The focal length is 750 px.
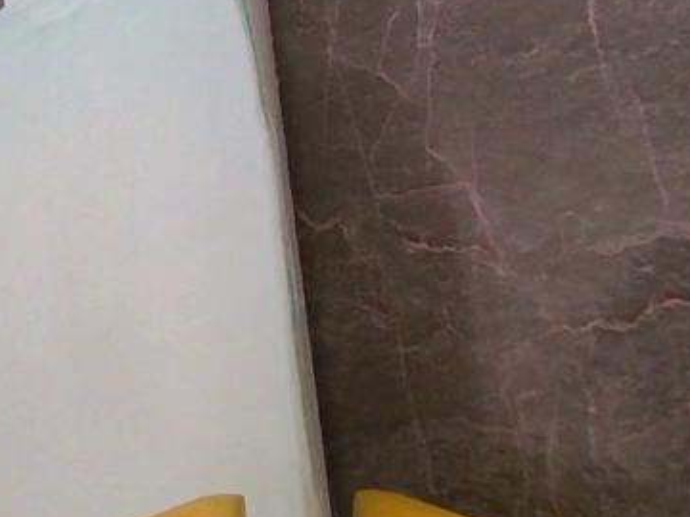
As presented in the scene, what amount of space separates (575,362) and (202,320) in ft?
0.20

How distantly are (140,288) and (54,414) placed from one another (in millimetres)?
30

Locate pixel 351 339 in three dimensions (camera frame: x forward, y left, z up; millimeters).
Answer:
(118, -1, -13)

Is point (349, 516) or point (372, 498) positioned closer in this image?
point (372, 498)

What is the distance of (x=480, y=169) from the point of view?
112 millimetres

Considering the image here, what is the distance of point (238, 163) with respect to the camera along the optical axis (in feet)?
0.42

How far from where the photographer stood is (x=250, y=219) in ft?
0.41

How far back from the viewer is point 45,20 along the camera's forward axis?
0.484 ft

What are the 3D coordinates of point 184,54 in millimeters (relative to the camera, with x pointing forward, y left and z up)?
(134, 29, 37)

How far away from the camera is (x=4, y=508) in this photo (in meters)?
0.14

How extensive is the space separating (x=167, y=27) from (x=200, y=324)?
0.182 feet

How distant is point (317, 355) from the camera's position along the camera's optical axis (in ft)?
0.39

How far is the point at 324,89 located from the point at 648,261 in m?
0.06

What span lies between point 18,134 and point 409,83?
0.08 metres

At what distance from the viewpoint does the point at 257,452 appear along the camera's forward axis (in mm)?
121

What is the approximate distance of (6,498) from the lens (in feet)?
0.46

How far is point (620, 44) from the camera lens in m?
0.11

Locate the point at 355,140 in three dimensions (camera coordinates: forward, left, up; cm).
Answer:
(12.1, -0.2, 1.9)

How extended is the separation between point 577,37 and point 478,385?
5.2cm

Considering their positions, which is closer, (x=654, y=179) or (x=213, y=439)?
(x=654, y=179)
